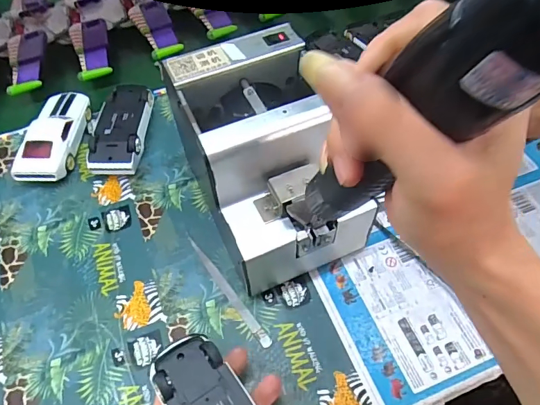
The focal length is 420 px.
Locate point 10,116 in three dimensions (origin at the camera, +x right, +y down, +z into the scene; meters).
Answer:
(-0.362, -0.120, 0.583)

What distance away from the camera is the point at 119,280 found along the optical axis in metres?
0.405

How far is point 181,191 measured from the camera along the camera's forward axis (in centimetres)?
46.1

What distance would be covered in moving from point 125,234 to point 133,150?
9.3 cm

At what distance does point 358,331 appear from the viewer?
0.372 metres

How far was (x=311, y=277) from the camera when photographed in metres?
0.402

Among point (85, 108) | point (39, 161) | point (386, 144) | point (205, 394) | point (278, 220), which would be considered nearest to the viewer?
point (386, 144)

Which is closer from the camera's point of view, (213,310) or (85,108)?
(213,310)

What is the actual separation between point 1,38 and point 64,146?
257 mm

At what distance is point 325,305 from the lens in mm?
387

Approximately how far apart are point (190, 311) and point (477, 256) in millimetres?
273

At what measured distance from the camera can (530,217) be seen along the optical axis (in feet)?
1.400

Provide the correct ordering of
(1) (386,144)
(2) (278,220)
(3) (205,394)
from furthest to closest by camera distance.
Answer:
(2) (278,220), (3) (205,394), (1) (386,144)

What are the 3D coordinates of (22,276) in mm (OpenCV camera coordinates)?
(-245, 73, 413)

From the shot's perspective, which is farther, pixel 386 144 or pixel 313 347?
pixel 313 347

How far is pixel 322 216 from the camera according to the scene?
1.132 ft

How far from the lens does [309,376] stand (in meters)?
0.353

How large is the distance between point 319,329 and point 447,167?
0.863 feet

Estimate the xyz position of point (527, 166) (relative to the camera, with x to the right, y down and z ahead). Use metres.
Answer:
(0.290, -0.040, 0.470)

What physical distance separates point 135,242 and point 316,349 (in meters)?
0.208

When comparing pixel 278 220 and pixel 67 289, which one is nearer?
pixel 278 220

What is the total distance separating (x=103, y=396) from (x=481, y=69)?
36.4 cm

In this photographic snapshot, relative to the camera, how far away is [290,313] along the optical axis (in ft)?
1.259
